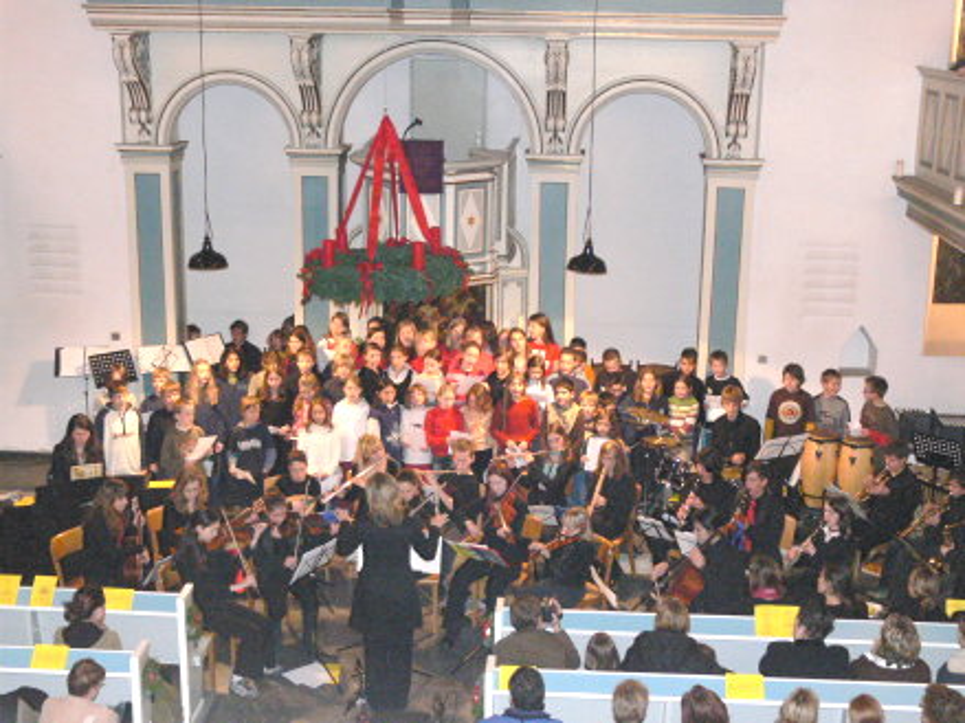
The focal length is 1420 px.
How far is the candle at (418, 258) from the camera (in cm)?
1115.1
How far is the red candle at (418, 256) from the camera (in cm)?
1115.1
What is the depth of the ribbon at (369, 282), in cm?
1013.5
